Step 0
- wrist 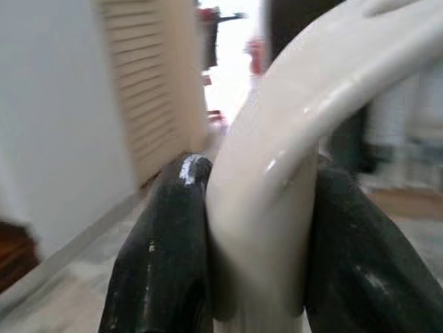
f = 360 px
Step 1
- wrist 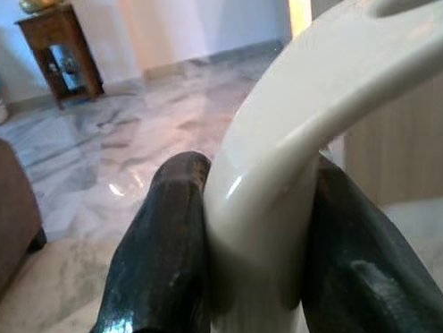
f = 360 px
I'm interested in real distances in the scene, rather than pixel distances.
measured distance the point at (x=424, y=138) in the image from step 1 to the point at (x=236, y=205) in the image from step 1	109.2 centimetres
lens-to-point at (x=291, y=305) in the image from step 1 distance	7.6 centimetres
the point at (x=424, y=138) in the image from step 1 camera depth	100.3 centimetres
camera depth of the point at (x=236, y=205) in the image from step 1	6.0 centimetres
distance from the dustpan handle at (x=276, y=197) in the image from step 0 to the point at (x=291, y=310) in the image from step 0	2.9 centimetres
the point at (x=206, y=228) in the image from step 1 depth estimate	6.7 centimetres
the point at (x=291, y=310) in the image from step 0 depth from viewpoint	7.3 centimetres
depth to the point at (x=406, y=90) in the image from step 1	7.7 centimetres
